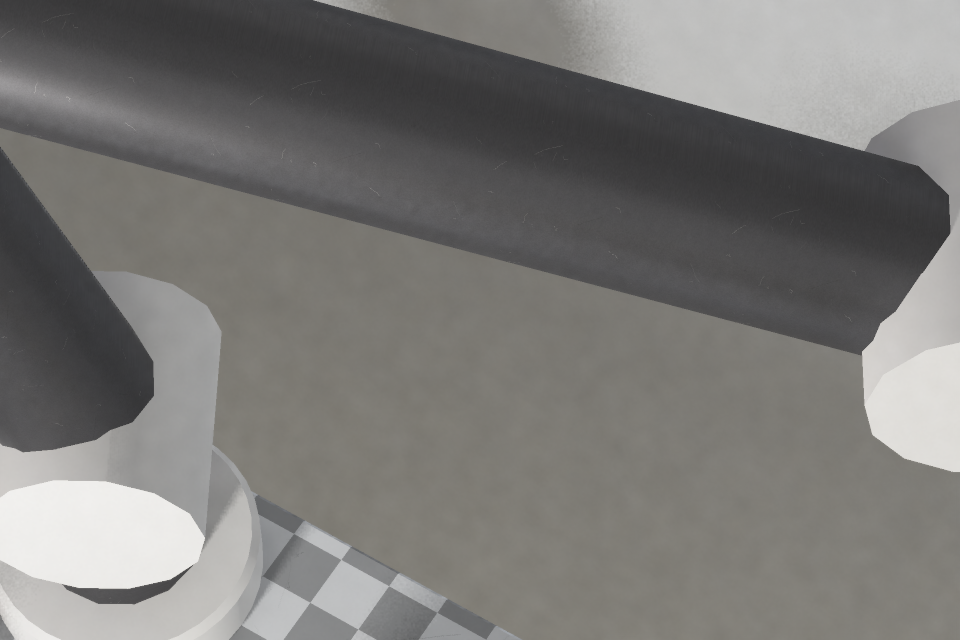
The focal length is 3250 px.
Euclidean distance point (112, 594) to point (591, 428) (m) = 0.60
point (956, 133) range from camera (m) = 1.32
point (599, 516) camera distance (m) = 2.25
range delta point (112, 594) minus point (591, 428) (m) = -0.54
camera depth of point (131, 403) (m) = 1.51
